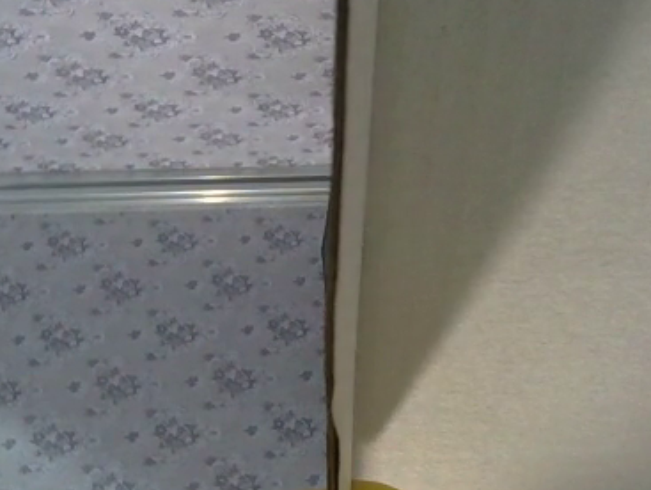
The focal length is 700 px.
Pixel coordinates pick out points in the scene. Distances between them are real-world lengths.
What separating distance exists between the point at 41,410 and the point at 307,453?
0.974 ft

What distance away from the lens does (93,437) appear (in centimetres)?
74.9

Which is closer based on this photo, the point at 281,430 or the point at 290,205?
the point at 281,430

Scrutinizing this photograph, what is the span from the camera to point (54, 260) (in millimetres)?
829

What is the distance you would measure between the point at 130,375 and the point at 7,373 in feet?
0.444

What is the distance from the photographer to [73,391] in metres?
0.768

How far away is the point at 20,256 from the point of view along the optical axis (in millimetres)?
828

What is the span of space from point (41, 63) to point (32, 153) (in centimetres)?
17.1

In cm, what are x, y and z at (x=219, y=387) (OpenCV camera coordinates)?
(-12.1, 16.2, 78.3)

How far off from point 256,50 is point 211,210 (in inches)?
10.36

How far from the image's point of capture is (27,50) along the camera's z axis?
641 mm

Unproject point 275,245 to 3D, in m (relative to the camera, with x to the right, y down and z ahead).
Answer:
(-0.062, 0.001, 0.862)

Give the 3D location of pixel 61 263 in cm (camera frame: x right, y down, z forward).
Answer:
(-31.7, 2.2, 82.9)

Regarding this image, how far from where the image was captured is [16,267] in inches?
32.37

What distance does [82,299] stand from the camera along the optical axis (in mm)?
813

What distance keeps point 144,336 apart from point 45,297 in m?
0.127

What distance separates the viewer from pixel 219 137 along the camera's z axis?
0.799m

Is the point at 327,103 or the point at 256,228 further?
the point at 256,228

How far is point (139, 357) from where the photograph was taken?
31.12 inches

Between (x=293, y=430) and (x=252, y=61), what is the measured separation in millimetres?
397
